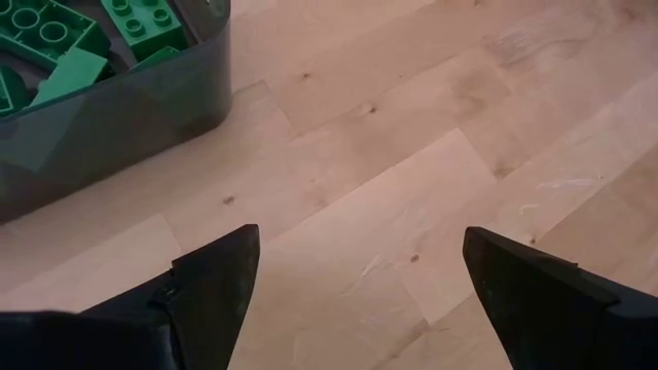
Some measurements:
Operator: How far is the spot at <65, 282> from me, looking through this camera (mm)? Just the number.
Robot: 174
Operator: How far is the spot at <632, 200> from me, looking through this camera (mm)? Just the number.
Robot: 244
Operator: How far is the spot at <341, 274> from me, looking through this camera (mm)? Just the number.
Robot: 197
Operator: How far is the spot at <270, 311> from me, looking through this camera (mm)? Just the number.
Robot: 186
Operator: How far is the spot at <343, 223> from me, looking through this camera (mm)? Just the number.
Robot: 206
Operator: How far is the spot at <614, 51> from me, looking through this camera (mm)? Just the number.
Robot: 282
